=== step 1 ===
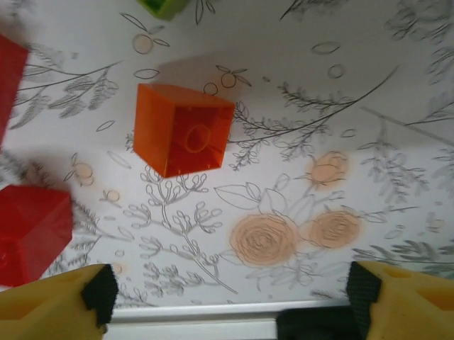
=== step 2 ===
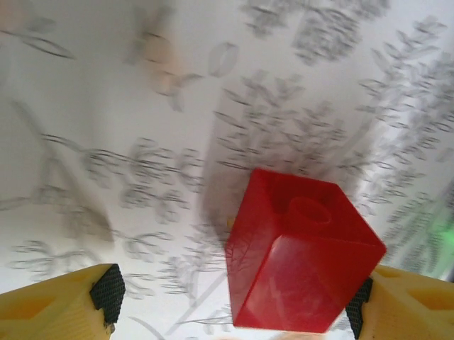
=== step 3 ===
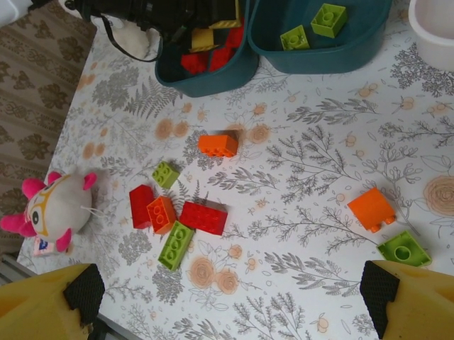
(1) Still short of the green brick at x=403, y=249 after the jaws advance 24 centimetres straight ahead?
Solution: no
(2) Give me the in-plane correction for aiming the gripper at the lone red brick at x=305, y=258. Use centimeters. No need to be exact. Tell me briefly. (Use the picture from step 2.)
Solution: About 2 centimetres right and 2 centimetres up.
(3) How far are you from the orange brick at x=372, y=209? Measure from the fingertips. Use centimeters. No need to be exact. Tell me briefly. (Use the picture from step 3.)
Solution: approx 22 centimetres
